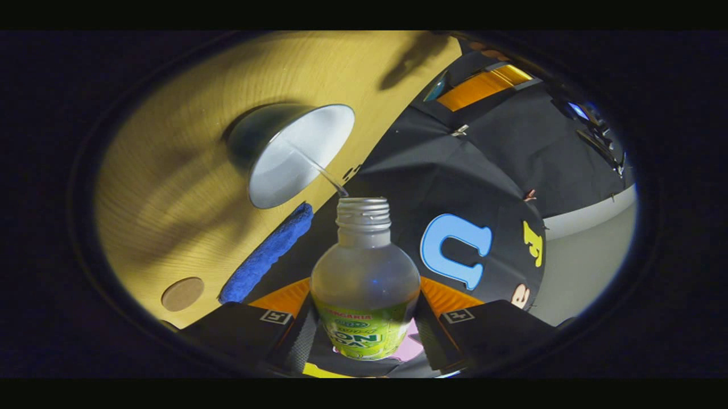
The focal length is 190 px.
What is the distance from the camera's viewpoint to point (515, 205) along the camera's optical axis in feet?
1.773

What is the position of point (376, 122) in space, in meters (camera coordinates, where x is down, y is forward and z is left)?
(-0.218, 0.356, -0.024)

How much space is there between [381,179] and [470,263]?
48.3 cm

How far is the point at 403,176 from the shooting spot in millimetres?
629

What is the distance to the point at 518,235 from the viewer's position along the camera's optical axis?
0.523m

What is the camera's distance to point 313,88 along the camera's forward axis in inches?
4.46

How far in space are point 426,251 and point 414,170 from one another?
12.86 inches

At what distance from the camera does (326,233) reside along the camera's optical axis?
547 millimetres

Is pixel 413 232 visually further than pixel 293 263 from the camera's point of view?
Yes

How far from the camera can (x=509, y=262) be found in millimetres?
519

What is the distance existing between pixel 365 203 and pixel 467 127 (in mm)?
740

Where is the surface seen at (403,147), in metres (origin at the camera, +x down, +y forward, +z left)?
(-0.262, 0.634, -0.144)

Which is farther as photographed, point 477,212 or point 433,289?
point 477,212

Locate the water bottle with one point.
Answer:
(364, 289)

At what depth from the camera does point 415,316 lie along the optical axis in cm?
9.7

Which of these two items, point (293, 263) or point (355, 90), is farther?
point (293, 263)

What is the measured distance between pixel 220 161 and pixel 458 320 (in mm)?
172

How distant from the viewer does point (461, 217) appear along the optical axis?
1.866ft
